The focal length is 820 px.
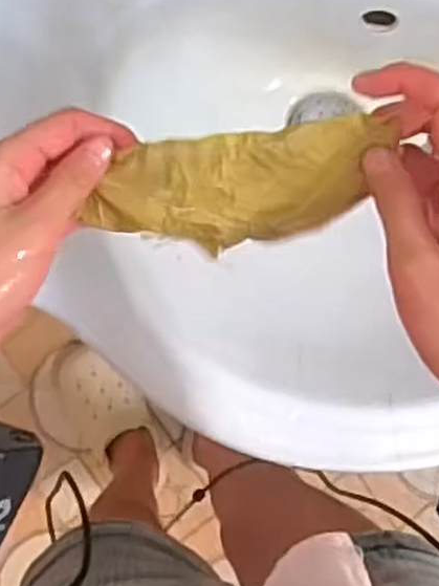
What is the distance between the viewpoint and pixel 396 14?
0.586m

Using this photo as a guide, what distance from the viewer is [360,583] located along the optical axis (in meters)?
0.478

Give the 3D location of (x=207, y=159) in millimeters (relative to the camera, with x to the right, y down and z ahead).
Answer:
(-5, -56, 345)

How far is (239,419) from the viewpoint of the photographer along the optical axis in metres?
0.552

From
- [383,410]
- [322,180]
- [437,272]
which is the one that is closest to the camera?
[437,272]

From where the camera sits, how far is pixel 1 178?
331 mm

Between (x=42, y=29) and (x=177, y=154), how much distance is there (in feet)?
0.729

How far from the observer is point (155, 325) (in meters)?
0.559

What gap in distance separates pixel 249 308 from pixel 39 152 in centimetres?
29.6

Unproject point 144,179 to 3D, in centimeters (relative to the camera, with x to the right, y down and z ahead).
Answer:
(-3.3, -4.9, 35.6)

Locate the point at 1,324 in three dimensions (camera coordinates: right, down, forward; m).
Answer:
(-0.088, 0.012, 0.338)

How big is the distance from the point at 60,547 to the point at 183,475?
73.3 centimetres

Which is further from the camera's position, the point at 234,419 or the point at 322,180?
the point at 234,419

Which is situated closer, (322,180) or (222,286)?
(322,180)

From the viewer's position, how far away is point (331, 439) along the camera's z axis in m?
0.561

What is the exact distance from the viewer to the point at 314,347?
0.610m

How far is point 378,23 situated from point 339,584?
387 mm

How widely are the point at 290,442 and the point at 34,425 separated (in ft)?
2.783

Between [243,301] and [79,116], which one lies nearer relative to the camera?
[79,116]

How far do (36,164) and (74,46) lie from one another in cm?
20.2

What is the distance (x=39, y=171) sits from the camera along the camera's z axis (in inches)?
13.79

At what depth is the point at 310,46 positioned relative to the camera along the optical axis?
2.030ft

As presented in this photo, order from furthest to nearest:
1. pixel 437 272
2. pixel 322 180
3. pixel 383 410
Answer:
pixel 383 410 → pixel 322 180 → pixel 437 272
